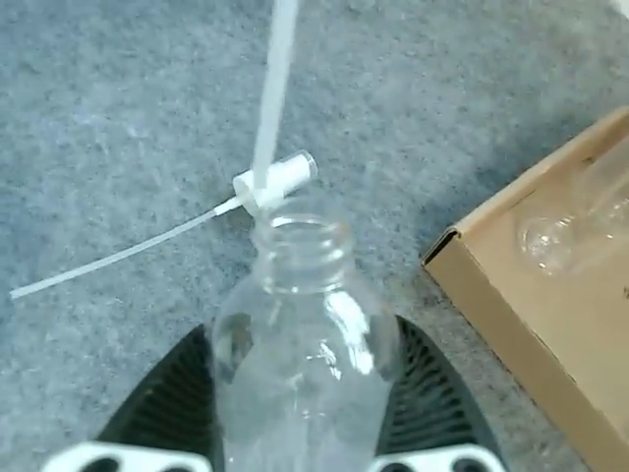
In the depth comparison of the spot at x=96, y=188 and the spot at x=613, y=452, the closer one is the spot at x=613, y=452.
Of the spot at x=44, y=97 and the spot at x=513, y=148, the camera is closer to the spot at x=44, y=97.
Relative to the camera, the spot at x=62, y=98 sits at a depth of 244 millimetres.
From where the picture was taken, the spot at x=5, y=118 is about 233 millimetres away.
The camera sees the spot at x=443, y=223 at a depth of 250 millimetres.
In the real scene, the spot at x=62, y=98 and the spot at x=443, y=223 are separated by 223 millimetres, point to point.
